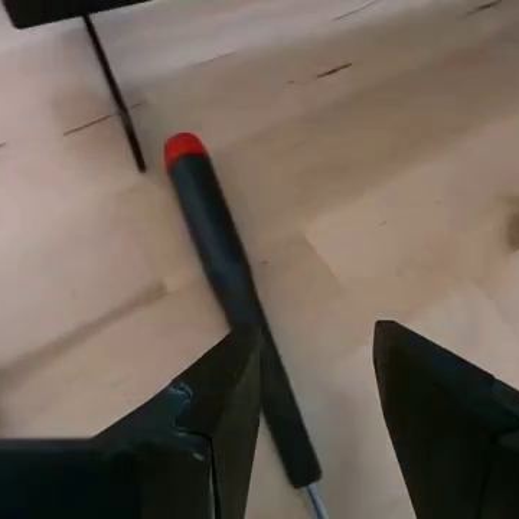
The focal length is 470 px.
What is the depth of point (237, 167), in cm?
16.0
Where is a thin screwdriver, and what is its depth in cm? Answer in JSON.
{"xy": [221, 260], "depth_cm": 13.1}
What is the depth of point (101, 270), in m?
0.14
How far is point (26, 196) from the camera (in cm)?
14.8
